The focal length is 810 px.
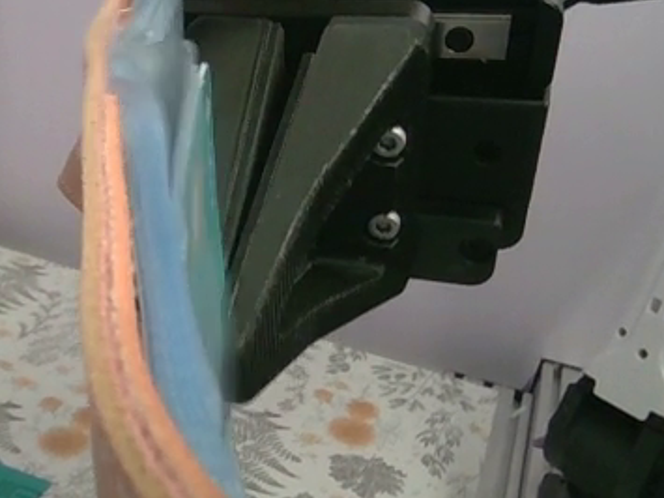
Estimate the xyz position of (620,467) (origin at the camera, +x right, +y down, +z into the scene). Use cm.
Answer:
(17.0, 13.3, 53.1)

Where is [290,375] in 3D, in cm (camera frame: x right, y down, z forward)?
(-4.2, 12.3, 79.3)

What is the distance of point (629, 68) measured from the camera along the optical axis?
0.791 meters

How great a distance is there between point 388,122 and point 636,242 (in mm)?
726

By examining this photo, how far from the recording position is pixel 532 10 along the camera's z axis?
18.2 centimetres

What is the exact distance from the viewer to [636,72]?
79.0 centimetres

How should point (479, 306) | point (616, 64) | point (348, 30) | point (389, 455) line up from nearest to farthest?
point (348, 30) < point (389, 455) < point (616, 64) < point (479, 306)

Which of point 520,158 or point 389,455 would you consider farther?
point 389,455

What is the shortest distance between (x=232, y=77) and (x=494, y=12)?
58 mm

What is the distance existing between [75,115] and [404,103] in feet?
2.778

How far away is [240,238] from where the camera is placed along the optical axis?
14.8 centimetres

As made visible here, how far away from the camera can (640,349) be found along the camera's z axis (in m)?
0.524

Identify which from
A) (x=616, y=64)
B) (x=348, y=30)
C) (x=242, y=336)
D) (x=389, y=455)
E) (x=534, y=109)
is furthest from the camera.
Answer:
(x=616, y=64)

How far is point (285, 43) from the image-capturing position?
0.176 metres

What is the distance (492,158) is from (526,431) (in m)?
0.629

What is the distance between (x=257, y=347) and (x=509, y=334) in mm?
790

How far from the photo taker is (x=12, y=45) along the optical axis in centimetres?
93.7

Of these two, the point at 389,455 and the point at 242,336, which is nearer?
the point at 242,336

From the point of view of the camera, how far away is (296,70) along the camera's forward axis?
176mm

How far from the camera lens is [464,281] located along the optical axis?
0.207 m

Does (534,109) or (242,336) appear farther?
(534,109)

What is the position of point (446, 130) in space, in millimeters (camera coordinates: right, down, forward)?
(24, -27, 195)

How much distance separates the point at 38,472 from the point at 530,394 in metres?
0.524
